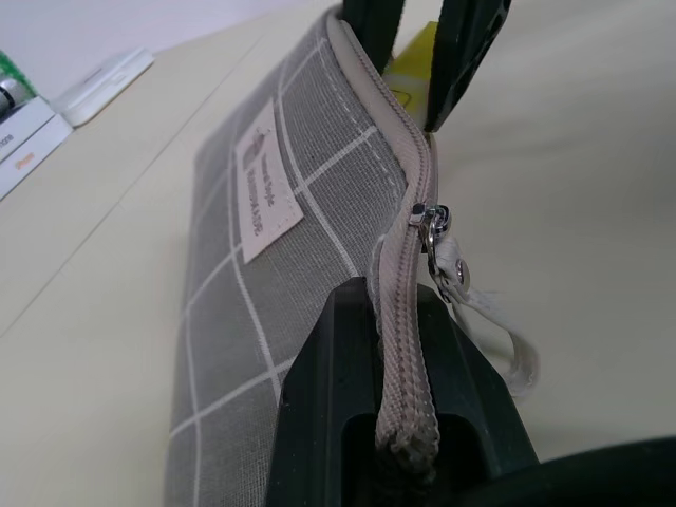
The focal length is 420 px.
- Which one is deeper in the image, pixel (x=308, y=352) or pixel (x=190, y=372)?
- pixel (x=190, y=372)
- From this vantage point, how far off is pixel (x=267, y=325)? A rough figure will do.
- About 12 cm.
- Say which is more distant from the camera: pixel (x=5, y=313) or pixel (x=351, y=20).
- Pixel (x=5, y=313) is further.
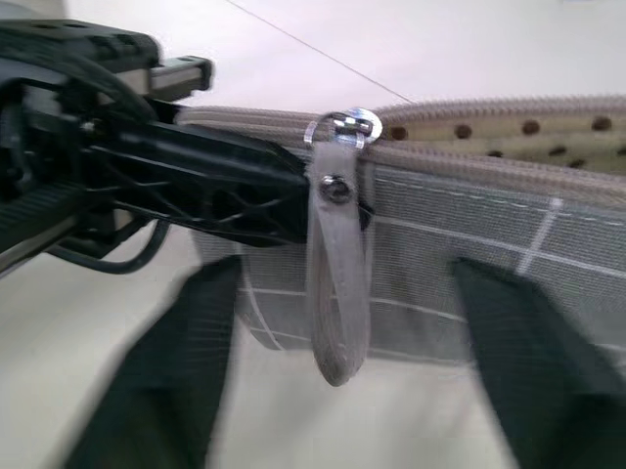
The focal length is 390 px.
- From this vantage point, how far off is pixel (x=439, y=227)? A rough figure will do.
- About 11 cm.
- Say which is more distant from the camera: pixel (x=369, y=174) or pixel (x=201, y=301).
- Pixel (x=369, y=174) is further.
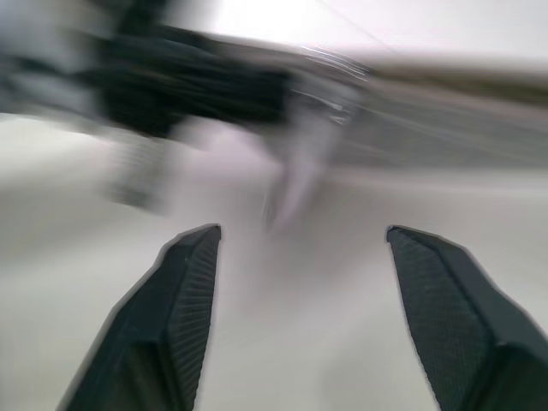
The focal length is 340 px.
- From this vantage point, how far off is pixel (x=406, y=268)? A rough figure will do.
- About 9 cm.
